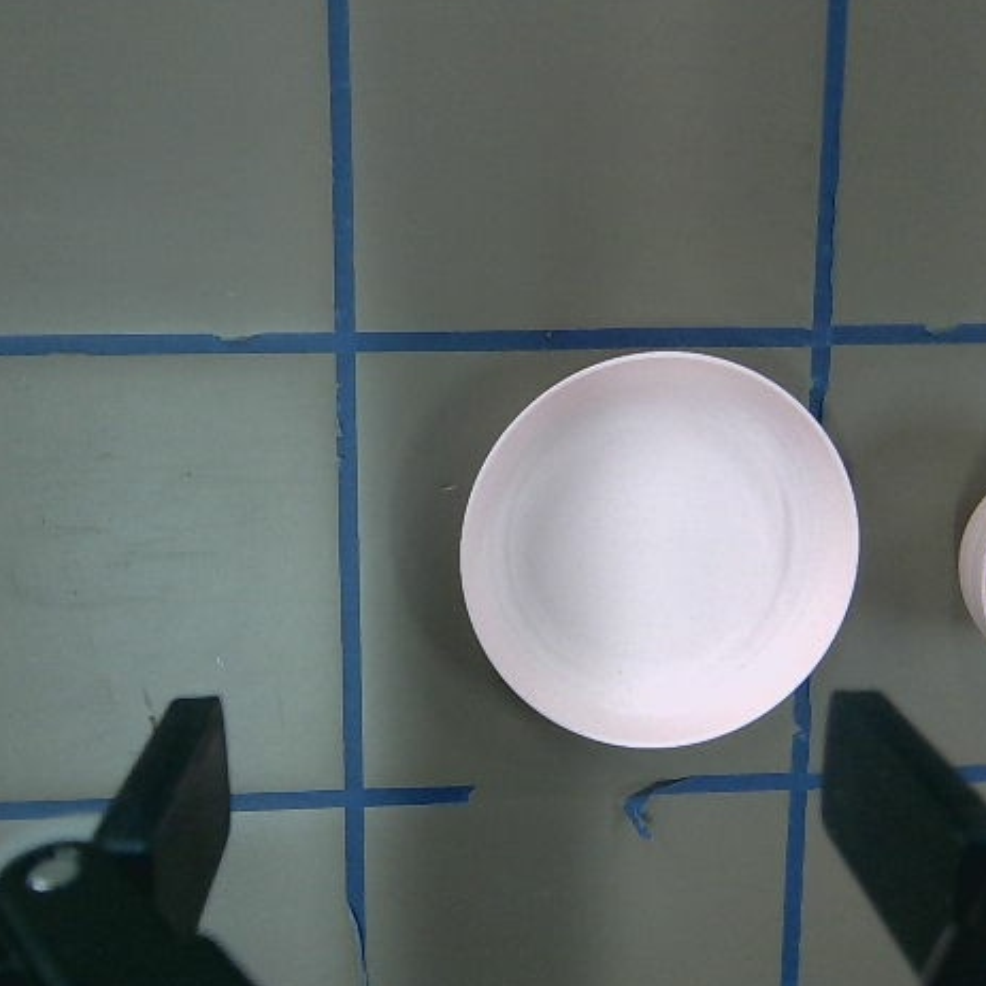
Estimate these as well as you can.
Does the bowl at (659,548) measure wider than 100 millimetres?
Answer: yes
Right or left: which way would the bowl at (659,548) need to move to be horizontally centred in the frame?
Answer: left
